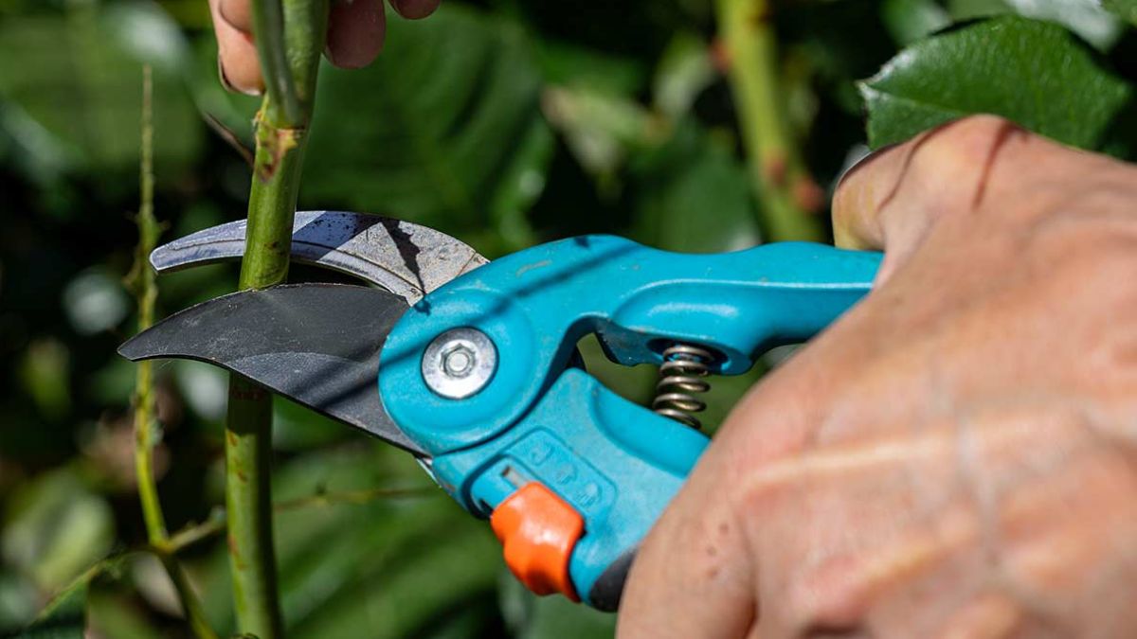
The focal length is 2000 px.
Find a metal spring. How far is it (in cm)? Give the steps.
Position in the image: (682, 383)
Opposite edges: (676, 419), (690, 345)
Size in pixels = sqrt((690 - 676)^2 + (419 - 345)^2) = 75 px
Real size: about 1.4 cm
Distance from the camera = focal length * real size / size in pixels = 2000 * 1.4 / 75 = 37.3 cm
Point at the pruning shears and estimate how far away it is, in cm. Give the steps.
Position in the image: (512, 365)
Opposite edges: (119, 348), (847, 309)
Size in pixels = sqrt((847 - 119)^2 + (348 - 309)^2) = 729 px
Real size: about 13.3 cm
Distance from the camera = focal length * real size / size in pixels = 2000 * 13.3 / 729 = 36.5 cm
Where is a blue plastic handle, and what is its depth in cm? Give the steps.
Position in the image: (581, 409)
Opposite edges: (427, 451), (871, 253)
Size in pixels = sqrt((871 - 427)^2 + (451 - 253)^2) = 486 px
Real size: about 8.8 cm
Distance from the camera = focal length * real size / size in pixels = 2000 * 8.8 / 486 = 36.2 cm
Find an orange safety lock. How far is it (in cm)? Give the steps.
Position in the image: (538, 538)
Opposite edges: (522, 487), (573, 600)
Size in pixels = sqrt((573 - 522)^2 + (600 - 487)^2) = 124 px
Real size: about 2.2 cm
Distance from the camera = focal length * real size / size in pixels = 2000 * 2.2 / 124 = 35.5 cm
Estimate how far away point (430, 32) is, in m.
0.537
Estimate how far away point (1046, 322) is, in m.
0.296
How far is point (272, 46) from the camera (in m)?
0.320
